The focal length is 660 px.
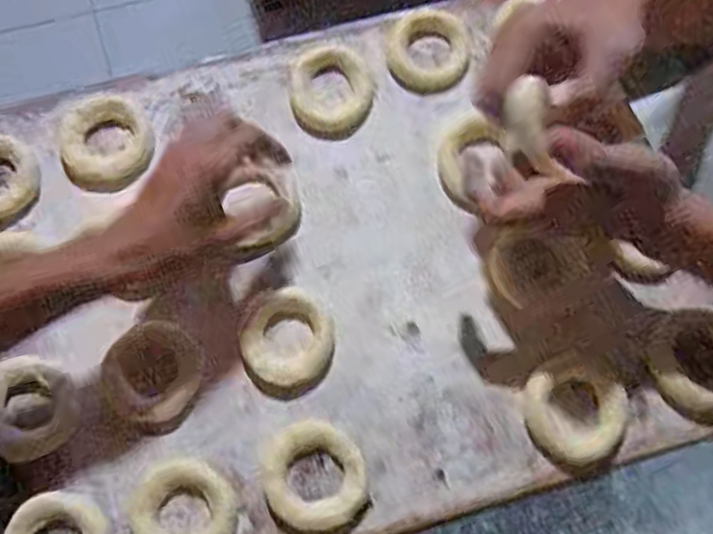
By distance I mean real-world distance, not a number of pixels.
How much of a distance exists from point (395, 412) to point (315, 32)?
34.4 centimetres

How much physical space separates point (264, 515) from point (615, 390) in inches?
10.96

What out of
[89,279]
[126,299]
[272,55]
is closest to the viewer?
[89,279]

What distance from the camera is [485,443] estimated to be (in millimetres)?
506

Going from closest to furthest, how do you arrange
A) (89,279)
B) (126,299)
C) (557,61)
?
(89,279) → (557,61) → (126,299)

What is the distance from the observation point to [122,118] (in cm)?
54.6

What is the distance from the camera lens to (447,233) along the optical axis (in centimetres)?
55.2

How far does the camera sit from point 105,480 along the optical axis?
452 mm

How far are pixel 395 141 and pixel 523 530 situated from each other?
32.1 centimetres

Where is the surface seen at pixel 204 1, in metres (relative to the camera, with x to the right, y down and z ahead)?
(-0.122, -0.212, 0.522)

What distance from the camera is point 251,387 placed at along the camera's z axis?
1.605 ft

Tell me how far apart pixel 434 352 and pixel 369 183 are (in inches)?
5.85

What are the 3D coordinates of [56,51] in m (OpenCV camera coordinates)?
(-0.252, -0.181, 0.535)

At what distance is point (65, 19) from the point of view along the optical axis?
1.639 ft

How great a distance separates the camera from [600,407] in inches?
20.39

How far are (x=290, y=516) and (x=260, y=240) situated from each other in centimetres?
20.8

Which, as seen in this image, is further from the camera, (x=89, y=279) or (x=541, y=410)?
(x=541, y=410)

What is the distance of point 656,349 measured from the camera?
1.768 ft

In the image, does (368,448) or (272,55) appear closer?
(368,448)

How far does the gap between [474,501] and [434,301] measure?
15.1 cm

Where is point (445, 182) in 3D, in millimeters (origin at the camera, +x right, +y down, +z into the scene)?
(72, -70, 564)

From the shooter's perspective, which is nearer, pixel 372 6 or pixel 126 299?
pixel 126 299

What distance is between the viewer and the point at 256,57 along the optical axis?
584 millimetres
